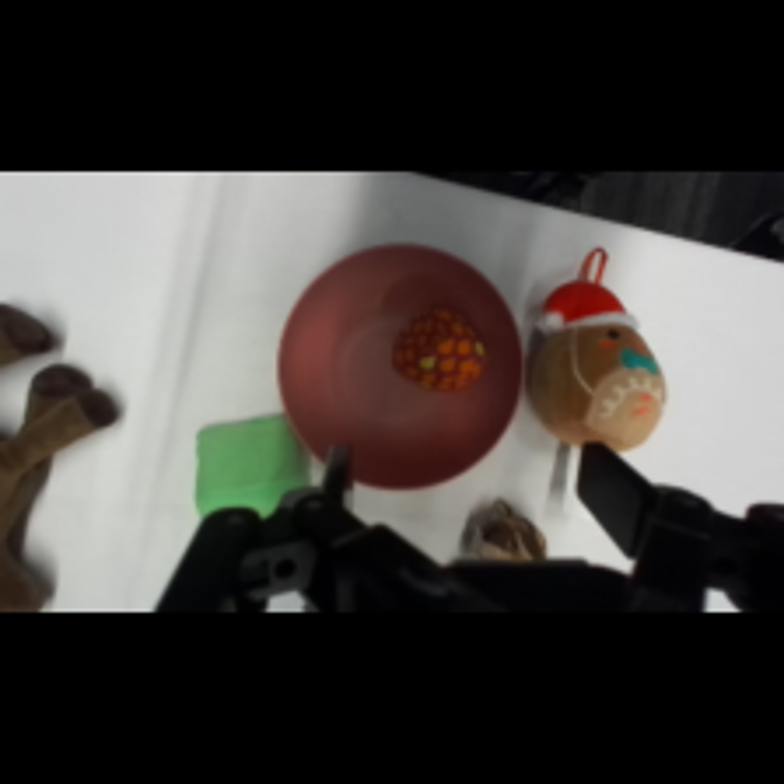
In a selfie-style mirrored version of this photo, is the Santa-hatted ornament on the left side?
yes
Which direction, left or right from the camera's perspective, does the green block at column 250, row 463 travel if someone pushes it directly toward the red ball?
right
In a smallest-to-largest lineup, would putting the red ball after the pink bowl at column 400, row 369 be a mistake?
yes
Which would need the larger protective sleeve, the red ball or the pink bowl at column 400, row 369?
the pink bowl
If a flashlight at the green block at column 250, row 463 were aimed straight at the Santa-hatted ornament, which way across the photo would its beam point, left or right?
right
